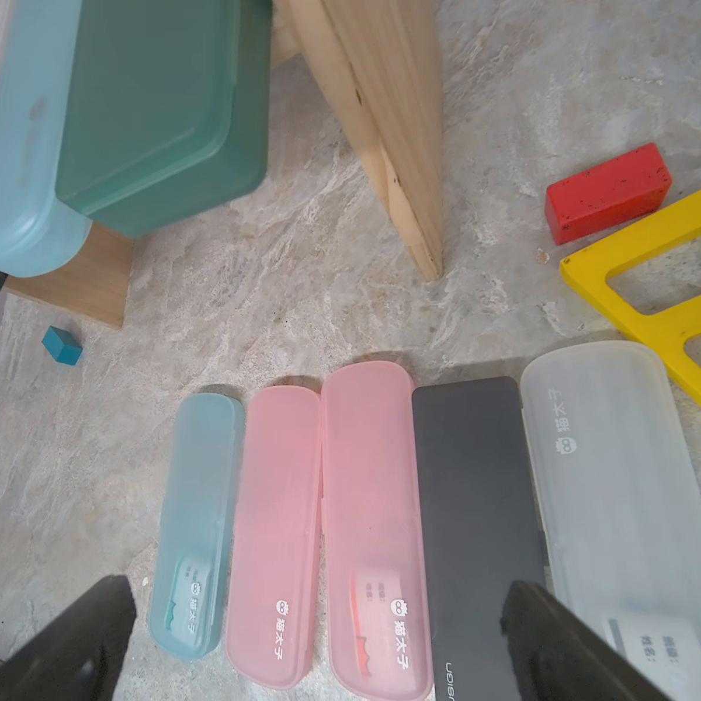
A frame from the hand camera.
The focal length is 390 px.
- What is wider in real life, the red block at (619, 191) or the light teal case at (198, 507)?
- The light teal case.
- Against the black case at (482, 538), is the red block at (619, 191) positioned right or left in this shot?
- Right.
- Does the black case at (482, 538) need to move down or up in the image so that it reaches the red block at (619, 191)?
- Up.
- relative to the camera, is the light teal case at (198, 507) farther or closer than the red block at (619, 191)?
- Farther.
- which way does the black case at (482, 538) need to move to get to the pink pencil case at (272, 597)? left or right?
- Left.
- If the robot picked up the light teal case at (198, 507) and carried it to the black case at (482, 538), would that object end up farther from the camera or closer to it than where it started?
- Closer.
